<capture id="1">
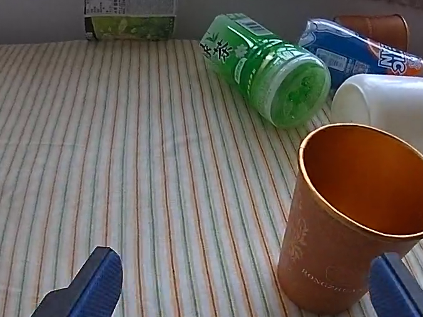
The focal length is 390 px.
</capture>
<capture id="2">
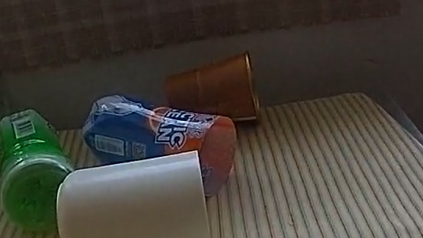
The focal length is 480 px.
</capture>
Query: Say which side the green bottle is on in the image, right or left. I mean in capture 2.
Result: left
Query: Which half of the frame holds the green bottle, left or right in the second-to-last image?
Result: right
